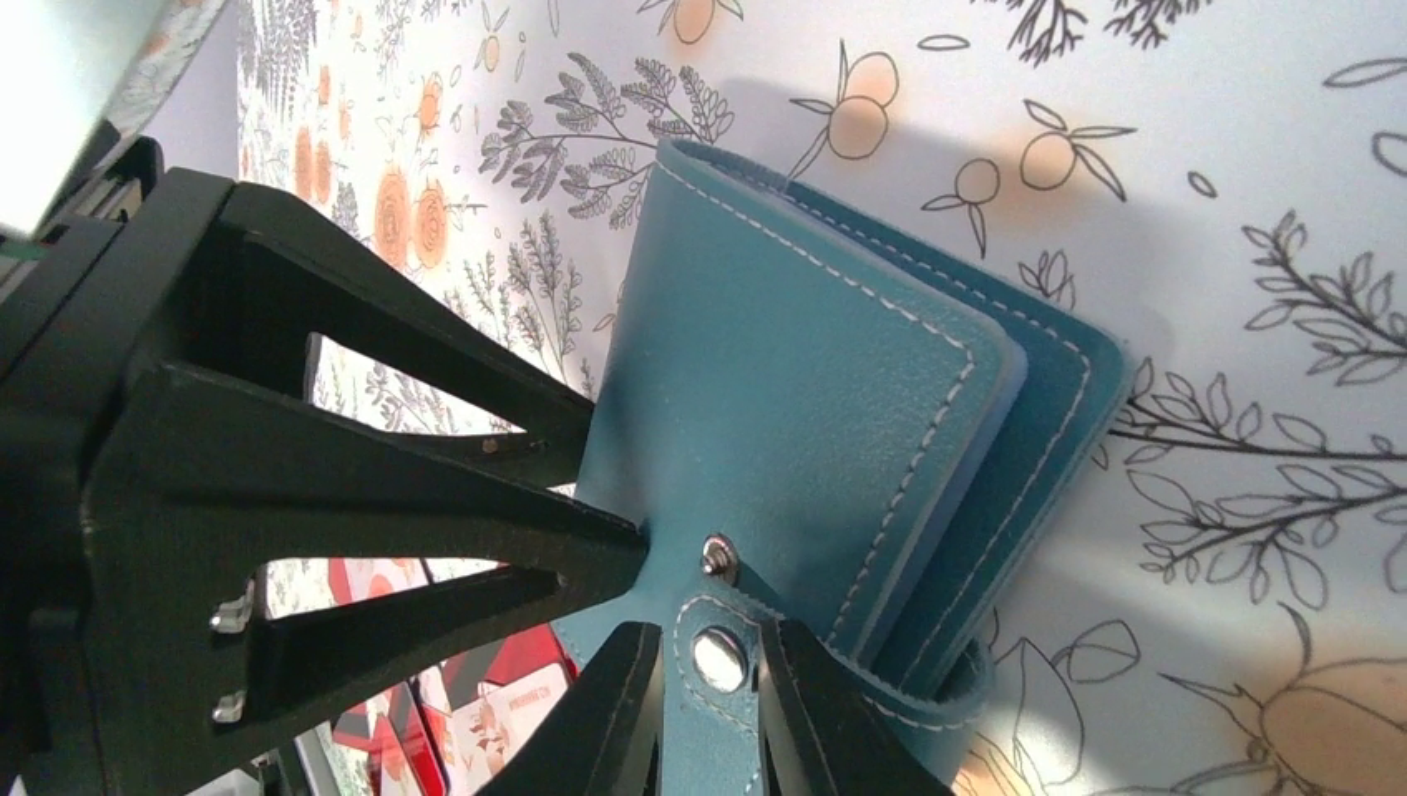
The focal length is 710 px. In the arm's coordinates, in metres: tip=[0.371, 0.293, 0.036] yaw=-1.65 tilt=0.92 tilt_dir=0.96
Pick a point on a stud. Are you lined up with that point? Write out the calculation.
Stud: at (715, 554)
Spot straight below the gripper: (752, 647)
Gap right in the picture ≈ -0.011 m
Gap up in the picture ≈ 0.010 m
Picture right, in the arm's axes = (cos(yaw), sin(yaw)) = (cos(-1.65), sin(-1.65)) = (-0.079, -0.997)
Picture up, in the arm's axes = (-sin(yaw), cos(yaw)) = (0.997, -0.079)
Move = gap right × picture right + gap up × picture up = -0.011 × (-0.079, -0.997) + 0.010 × (0.997, -0.079) = (0.011, 0.010) m
Goal = tip + move = (0.371, 0.293) + (0.011, 0.010) = (0.382, 0.303) m
Distance to move = √(0.011² + 0.010²) = 0.015 m
Lined up (within 0.02 m)? 0.015 < 0.02, so yes
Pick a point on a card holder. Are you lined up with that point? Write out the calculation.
Card holder: at (797, 364)
Spot straight below the gripper: (752, 647)
Gap right in the picture ≈ 0.007 m
Gap up in the picture ≈ 0.039 m
Picture right, in the arm's axes = (cos(yaw), sin(yaw)) = (cos(-1.65), sin(-1.65)) = (-0.079, -0.997)
Picture up, in the arm's axes = (-sin(yaw), cos(yaw)) = (0.997, -0.079)
Move = gap right × picture right + gap up × picture up = 0.007 × (-0.079, -0.997) + 0.039 × (0.997, -0.079) = (0.038, -0.010) m
Goal = tip + move = (0.371, 0.293) + (0.038, -0.010) = (0.409, 0.283) m
Distance to move = √(0.038² + (-0.010)²) = 0.039 m
Lined up (within 0.02 m)? 0.039 ≥ 0.02, so no
